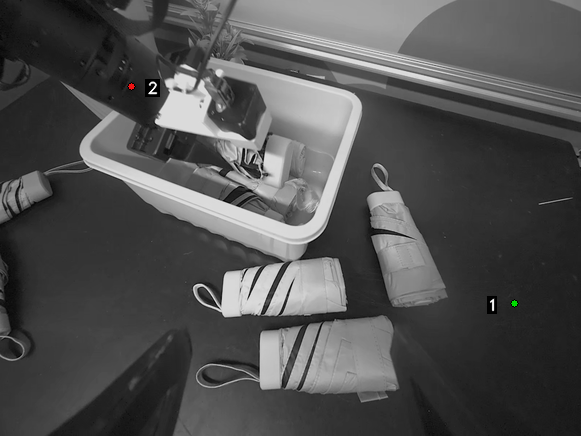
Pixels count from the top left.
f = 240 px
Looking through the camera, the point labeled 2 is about 19 cm away.
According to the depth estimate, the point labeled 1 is 35 cm from the camera.
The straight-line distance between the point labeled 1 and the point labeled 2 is 51 cm.
